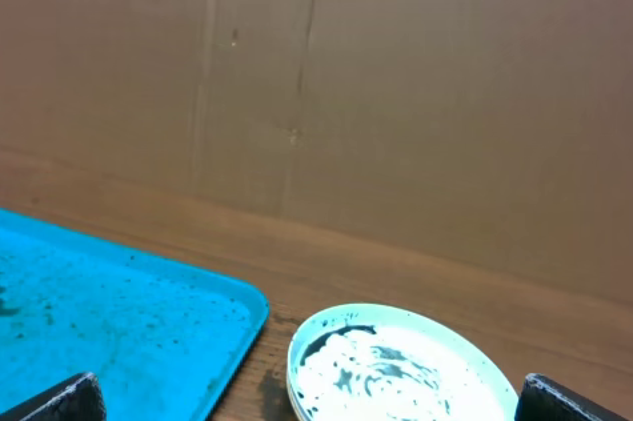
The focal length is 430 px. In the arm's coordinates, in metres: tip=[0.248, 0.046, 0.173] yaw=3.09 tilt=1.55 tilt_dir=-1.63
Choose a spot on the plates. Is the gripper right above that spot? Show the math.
Plates: at (405, 392)
Where the gripper would land: below the image
Error right in the image: about 0.107 m
Error up in the image: about 0.185 m
Image right, in the arm's axes = (cos(yaw), sin(yaw)) = (cos(3.09), sin(3.09)) = (-0.999, 0.052)
Image up, in the arm's axes = (-sin(yaw), cos(yaw)) = (-0.052, -0.999)
Move = error right * image right + error up * image up = 0.107 * (-0.999, 0.052) + 0.185 * (-0.052, -0.999) = (-0.117, -0.179) m
Target = tip + move = (0.248, 0.046) + (-0.117, -0.179) = (0.131, -0.133) m
Distance to move = sqrt((-0.117)^2 + (-0.179)^2) = 0.214 m
Lined up (within 0.02 m)? 0.214 >= 0.02, so no
